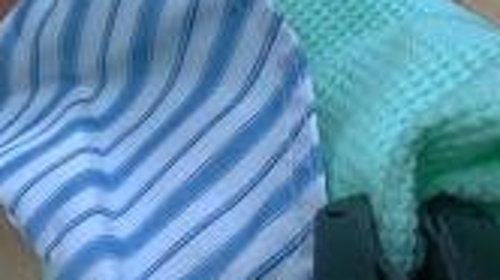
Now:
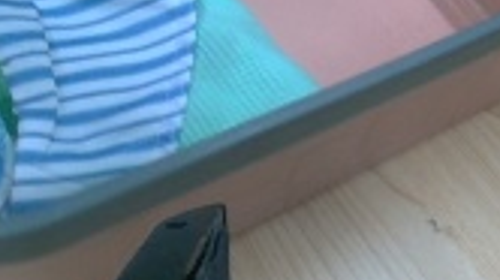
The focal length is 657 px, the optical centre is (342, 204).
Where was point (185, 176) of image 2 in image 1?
hidden
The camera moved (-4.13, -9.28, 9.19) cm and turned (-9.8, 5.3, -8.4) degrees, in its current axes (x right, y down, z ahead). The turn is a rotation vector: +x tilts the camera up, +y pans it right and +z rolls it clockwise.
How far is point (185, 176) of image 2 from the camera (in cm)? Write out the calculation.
Match in image 1: hidden, so can't triangulate
Estimated depth ≈ 15.7 cm
